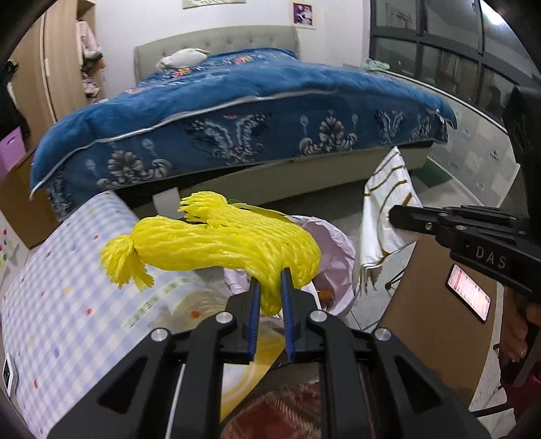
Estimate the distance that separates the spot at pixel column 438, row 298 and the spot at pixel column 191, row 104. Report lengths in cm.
67.1 cm
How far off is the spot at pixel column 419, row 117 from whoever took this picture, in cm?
64.2 cm
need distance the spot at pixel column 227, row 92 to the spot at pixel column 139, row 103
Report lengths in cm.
21.8 cm
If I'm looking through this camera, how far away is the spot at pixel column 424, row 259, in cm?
36.4 cm
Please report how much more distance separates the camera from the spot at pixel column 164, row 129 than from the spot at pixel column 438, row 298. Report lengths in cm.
10.8 cm
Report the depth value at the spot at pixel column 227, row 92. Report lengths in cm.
40.9 cm
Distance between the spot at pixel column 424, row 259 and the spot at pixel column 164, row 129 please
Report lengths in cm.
65.9 cm
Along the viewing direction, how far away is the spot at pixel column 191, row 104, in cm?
39.3 cm
